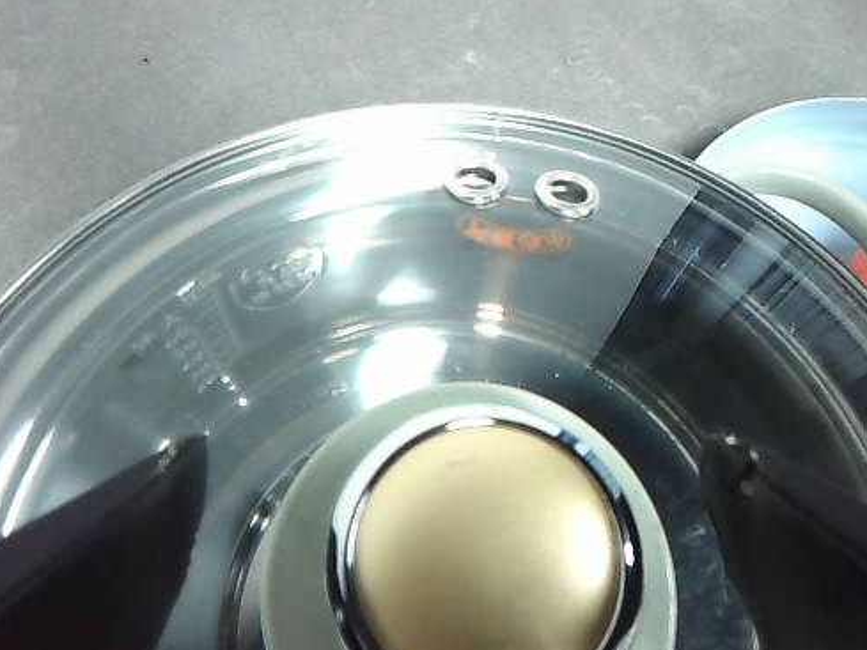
> For this image, determine the depth of the lid seen at (281,298).
approx. 22.0 centimeters
> Please estimate the fingertips' distance from the handle.
approx. 16.1 centimeters
> am i left of the lid seen at (281,298)
no
